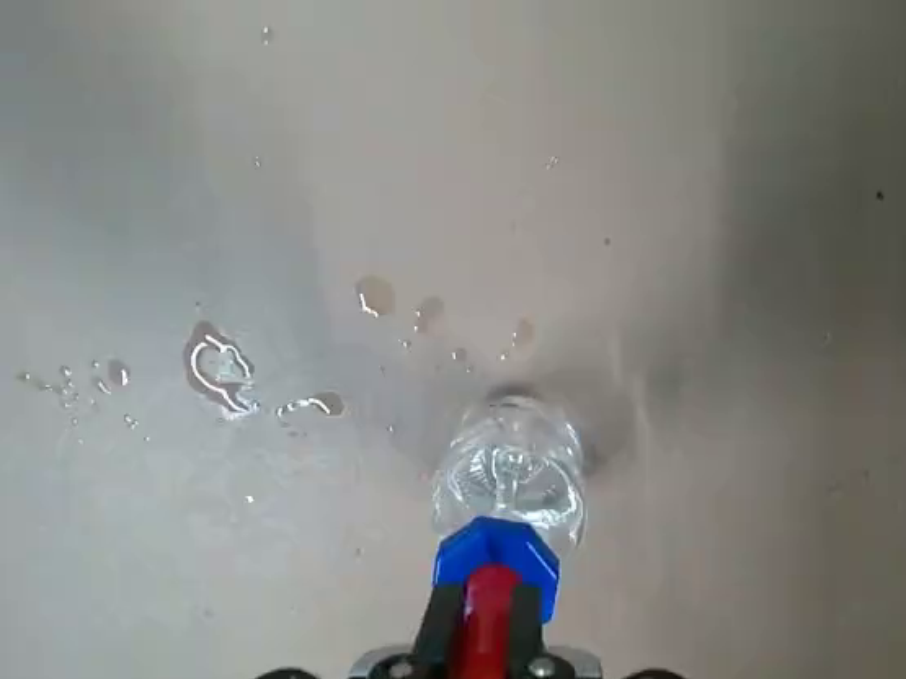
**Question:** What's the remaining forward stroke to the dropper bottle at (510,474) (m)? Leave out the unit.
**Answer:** 0.06

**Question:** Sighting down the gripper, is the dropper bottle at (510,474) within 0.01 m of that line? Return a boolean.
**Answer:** False

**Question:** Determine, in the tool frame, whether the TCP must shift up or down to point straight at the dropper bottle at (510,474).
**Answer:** up

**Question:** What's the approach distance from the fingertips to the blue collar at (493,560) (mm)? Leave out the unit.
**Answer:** 15

